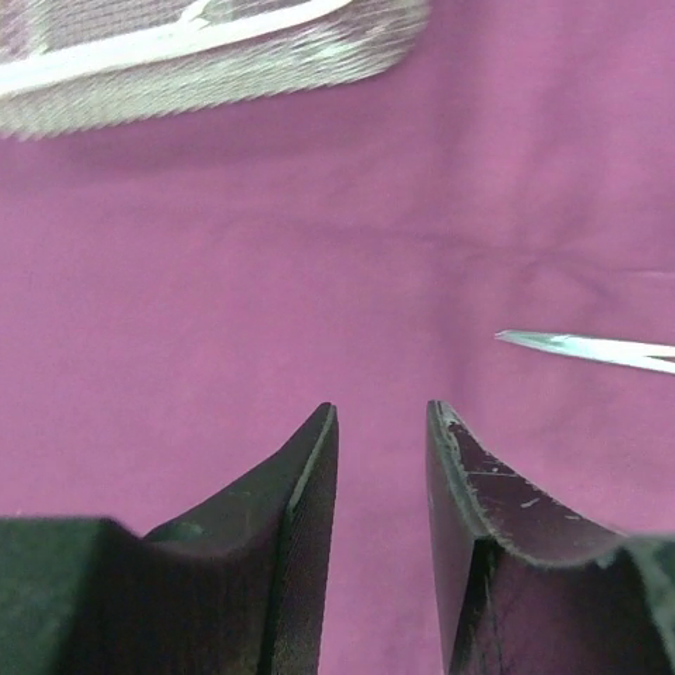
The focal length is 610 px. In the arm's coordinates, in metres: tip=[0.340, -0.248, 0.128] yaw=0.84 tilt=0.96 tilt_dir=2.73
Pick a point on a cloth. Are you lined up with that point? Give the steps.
Cloth: at (654, 172)
Where the gripper would land if lowered straight down: (487, 390)
Offset right in the image ≈ 0.063 m
Offset up in the image ≈ 0.082 m
Image right, in the arm's axes = (cos(yaw), sin(yaw)) = (cos(0.84), sin(0.84)) = (0.667, 0.745)
Image up, in the arm's axes = (-sin(yaw), cos(yaw)) = (-0.745, 0.667)
Move = offset right · image right + offset up · image up = 0.063 · (0.667, 0.745) + 0.082 · (-0.745, 0.667) = (-0.019, 0.102) m
New position = tip + move = (0.340, -0.248) + (-0.019, 0.102) = (0.321, -0.146) m
Distance to move = √((-0.019)² + 0.102²) = 0.104 m
Lined up (within 0.02 m)? 0.104 ≥ 0.02, so no
